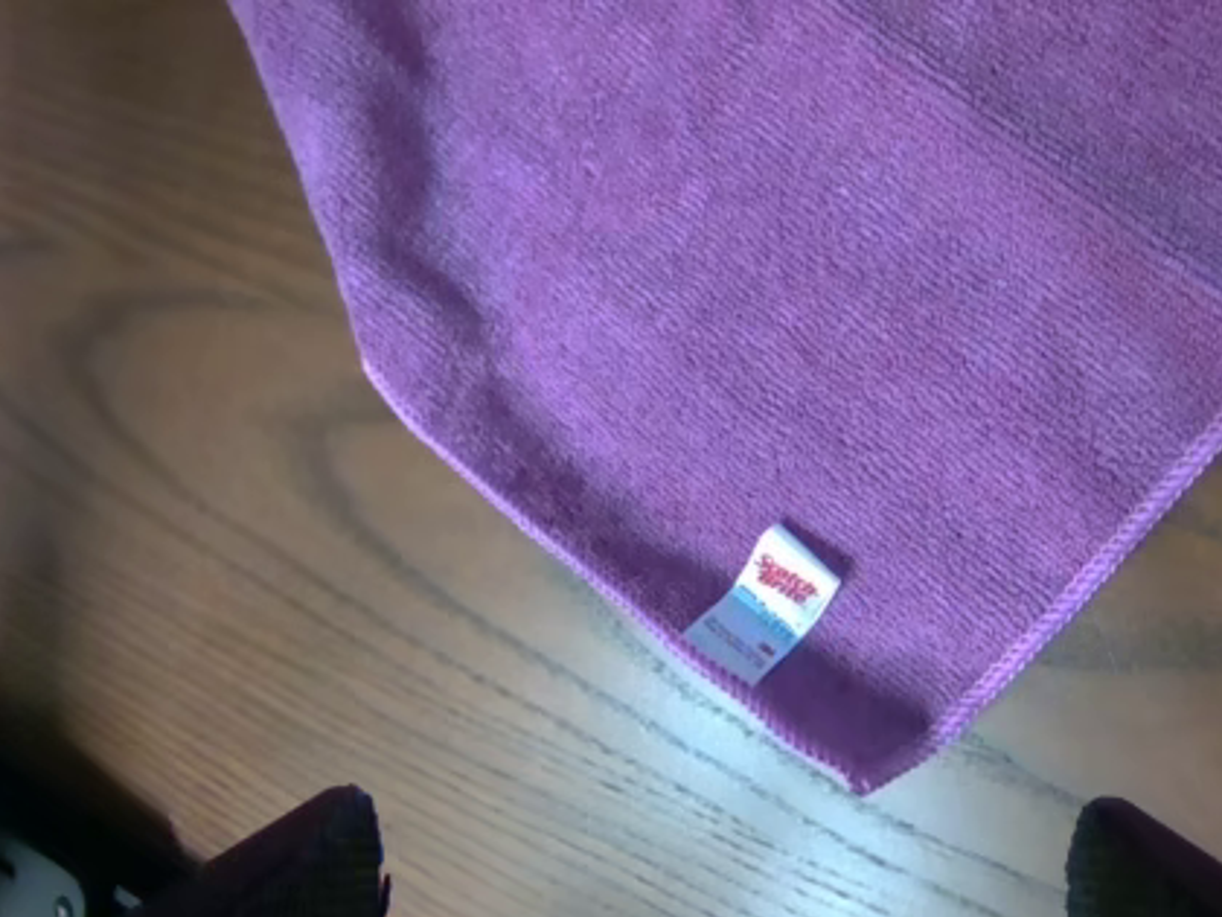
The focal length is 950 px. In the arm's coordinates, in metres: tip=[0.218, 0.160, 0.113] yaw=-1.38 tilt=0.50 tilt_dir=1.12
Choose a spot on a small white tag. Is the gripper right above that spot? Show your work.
Small white tag: pixel (757, 624)
Going straight down, the gripper lands at: (944, 609)
Offset right in the picture ≈ -0.042 m
Offset up in the picture ≈ -0.007 m
Picture right, in the arm's axes = (cos(yaw), sin(yaw)) = (cos(-1.38), sin(-1.38)) = (0.190, -0.982)
Picture up, in the arm's axes = (-sin(yaw), cos(yaw)) = (0.982, 0.190)
Move = offset right × picture right + offset up × picture up = -0.042 × (0.190, -0.982) + (-0.007) × (0.982, 0.190) = (-0.015, 0.040) m
New position = tip + move = (0.218, 0.160) + (-0.015, 0.040) = (0.203, 0.200) m
Length of the move = √((-0.015)² + 0.040²) = 0.043 m
Lined up (within 0.02 m)? 0.043 ≥ 0.02, so no
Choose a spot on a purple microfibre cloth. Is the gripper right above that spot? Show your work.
Purple microfibre cloth: pixel (865, 275)
Going straight down, the gripper lands at: (944, 609)
Offset right in the picture ≈ -0.020 m
Offset up in the picture ≈ 0.072 m
Picture right, in the arm's axes = (cos(yaw), sin(yaw)) = (cos(-1.38), sin(-1.38)) = (0.190, -0.982)
Picture up, in the arm's axes = (-sin(yaw), cos(yaw)) = (0.982, 0.190)
Move = offset right × picture right + offset up × picture up = -0.020 × (0.190, -0.982) + 0.072 × (0.982, 0.190) = (0.067, 0.033) m
New position = tip + move = (0.218, 0.160) + (0.067, 0.033) = (0.285, 0.193) m
Length of the move = √(0.067² + 0.033²) = 0.075 m
Lined up (within 0.02 m)? 0.075 ≥ 0.02, so no
